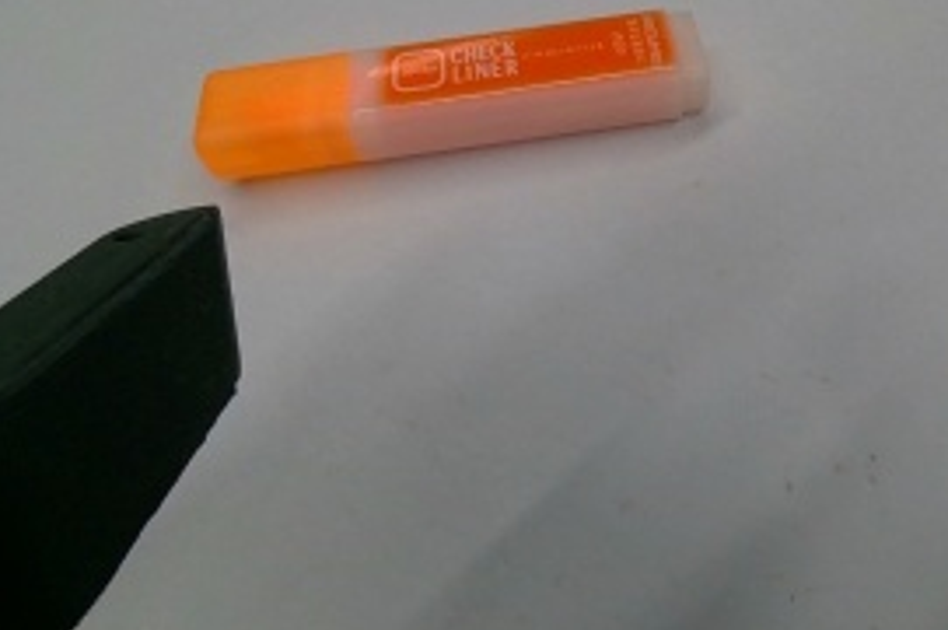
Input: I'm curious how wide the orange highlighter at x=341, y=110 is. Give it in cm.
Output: 2.6 centimeters
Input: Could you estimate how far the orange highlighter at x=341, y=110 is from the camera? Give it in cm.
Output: 17.1 centimeters
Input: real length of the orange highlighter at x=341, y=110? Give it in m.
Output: 0.116 meters
